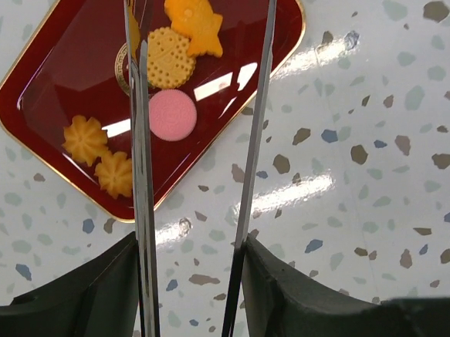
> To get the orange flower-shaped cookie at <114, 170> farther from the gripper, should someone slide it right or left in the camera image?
Left.
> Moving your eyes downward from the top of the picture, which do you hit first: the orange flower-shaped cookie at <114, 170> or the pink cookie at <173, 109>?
The pink cookie.
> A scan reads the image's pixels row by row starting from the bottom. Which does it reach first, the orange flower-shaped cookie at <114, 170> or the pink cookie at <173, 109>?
The orange flower-shaped cookie.
